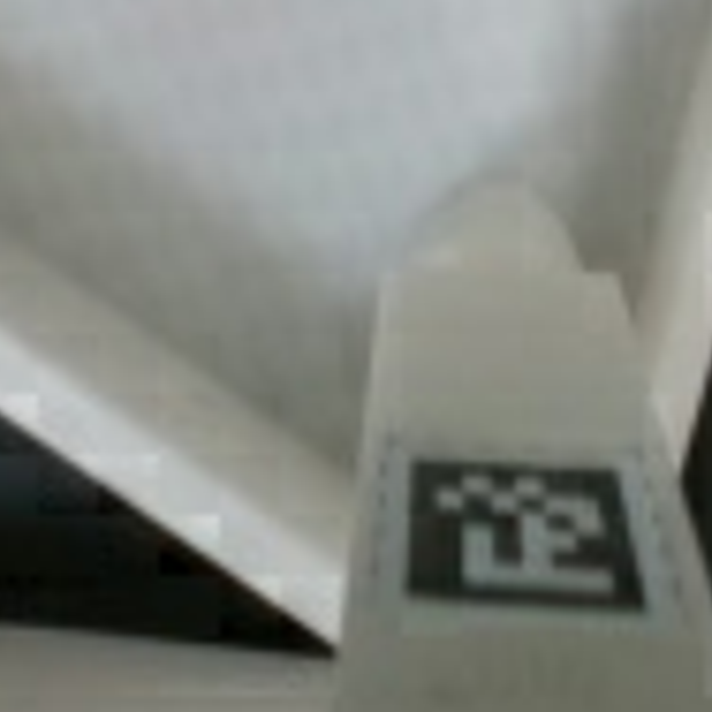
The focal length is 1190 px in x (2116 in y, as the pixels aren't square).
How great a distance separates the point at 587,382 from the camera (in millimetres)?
130

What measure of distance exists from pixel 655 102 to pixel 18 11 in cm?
10.0

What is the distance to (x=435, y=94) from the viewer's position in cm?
19.0

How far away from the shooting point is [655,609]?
0.095 m

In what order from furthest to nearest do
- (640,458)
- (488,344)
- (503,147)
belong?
(503,147) > (488,344) > (640,458)

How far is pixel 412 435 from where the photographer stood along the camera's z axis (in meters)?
0.119

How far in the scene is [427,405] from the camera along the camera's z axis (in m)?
0.124

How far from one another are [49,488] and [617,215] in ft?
0.324

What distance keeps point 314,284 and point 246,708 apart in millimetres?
40

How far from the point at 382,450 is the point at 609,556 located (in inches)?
0.99

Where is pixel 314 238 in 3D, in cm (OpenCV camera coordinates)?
(-0.7, -1.1, 19.4)

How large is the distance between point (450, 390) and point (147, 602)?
95mm

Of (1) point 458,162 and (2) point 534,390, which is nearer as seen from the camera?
(2) point 534,390

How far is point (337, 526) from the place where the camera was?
0.186 meters

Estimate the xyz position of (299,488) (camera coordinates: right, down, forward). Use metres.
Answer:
(-0.009, 0.012, 0.189)

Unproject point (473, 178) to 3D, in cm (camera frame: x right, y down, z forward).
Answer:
(1.9, -1.6, 19.1)

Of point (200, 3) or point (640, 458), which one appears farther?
point (200, 3)

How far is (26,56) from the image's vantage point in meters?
0.194

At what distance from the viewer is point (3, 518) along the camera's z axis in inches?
8.21

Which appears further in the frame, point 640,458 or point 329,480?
point 329,480

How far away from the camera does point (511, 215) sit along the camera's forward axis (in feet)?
0.606

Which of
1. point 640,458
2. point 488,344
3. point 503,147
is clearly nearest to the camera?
point 640,458

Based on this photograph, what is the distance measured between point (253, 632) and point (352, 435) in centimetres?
2.7
